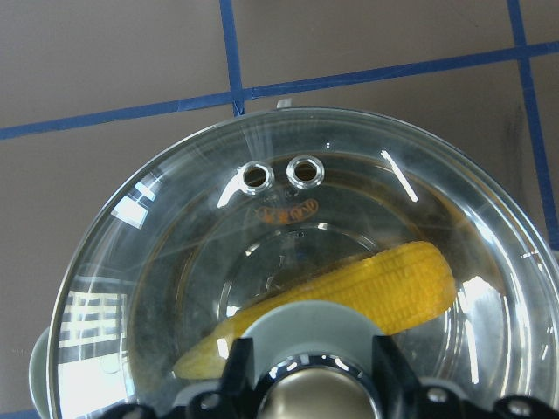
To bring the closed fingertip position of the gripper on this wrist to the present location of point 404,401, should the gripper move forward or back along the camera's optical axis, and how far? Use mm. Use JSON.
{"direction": "back", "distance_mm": 42}

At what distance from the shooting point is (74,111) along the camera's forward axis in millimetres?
343

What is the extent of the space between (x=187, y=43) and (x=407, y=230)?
238mm

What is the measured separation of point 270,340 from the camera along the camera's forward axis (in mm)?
159

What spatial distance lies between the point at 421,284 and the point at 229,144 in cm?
13.6

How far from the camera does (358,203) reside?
0.269 meters

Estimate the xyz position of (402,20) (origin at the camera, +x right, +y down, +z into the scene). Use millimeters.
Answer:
(99, -157, 339)

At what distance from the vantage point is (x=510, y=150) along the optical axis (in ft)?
1.087

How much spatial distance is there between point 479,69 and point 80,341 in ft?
1.143

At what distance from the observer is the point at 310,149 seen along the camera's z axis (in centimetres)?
23.4

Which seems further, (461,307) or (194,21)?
(194,21)

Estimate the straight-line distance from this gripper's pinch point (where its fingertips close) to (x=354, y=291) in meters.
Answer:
0.083

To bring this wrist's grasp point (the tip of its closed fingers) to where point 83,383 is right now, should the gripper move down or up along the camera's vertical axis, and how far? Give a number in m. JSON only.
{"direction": "down", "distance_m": 0.029}

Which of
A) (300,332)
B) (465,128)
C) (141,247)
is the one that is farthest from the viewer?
(465,128)

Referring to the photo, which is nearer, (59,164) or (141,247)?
(141,247)

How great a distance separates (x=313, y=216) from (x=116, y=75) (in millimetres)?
211

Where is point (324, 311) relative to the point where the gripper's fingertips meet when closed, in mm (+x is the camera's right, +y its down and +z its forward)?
(5, -18, 1)

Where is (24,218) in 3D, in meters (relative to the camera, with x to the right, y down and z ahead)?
(-0.220, 0.010, 0.340)

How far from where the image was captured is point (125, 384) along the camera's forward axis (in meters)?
0.225

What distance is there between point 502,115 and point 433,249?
0.167 m

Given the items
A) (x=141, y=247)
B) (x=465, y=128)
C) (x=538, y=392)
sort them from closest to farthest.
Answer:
(x=538, y=392)
(x=141, y=247)
(x=465, y=128)

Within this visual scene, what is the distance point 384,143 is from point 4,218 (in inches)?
12.54

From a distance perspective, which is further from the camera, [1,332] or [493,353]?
[1,332]

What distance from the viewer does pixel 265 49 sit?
1.119 feet

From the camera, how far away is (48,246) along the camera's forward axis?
13.31 inches

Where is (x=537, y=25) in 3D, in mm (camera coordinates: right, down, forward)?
(212, -152, 335)

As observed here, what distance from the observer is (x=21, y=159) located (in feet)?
1.123
